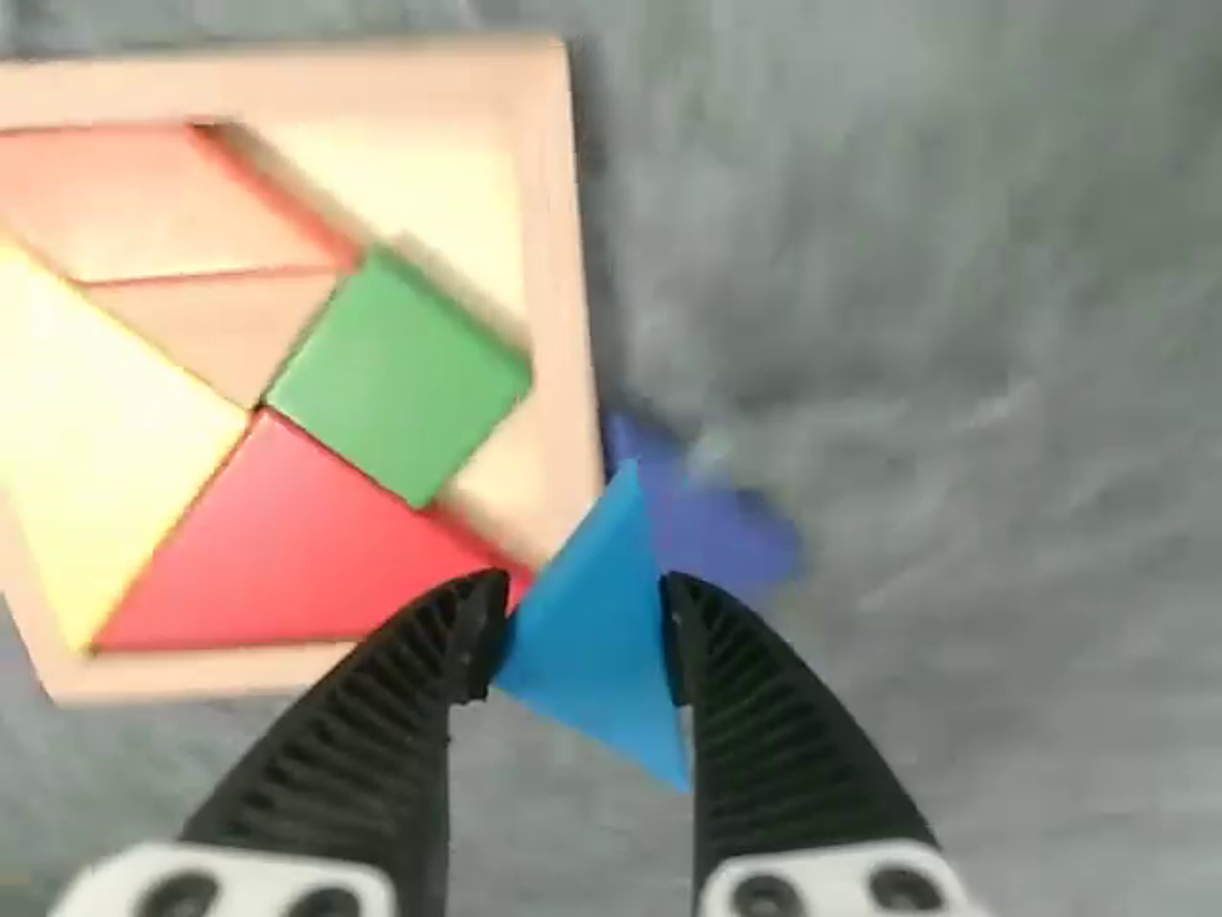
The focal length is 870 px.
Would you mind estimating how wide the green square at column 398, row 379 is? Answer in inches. Maybe 1.5 in.
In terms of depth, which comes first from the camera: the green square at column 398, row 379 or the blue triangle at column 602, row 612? The blue triangle, I think.
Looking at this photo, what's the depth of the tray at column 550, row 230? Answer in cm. Looks like 16.0 cm.
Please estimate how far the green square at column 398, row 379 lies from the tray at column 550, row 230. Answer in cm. That's roughly 4.1 cm.
